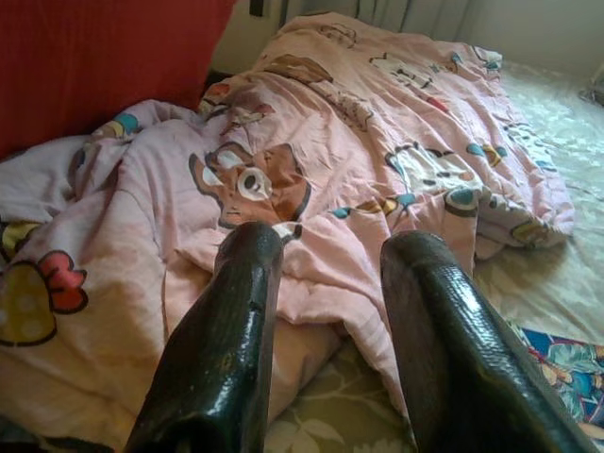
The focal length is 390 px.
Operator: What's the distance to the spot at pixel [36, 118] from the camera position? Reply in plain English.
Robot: 40.9cm from the camera.
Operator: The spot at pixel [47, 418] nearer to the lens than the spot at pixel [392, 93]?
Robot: yes
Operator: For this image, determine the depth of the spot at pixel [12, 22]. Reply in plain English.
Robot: The spot at pixel [12, 22] sits about 31.5cm away.
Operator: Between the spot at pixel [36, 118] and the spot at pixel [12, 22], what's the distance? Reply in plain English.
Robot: Around 11.8cm.
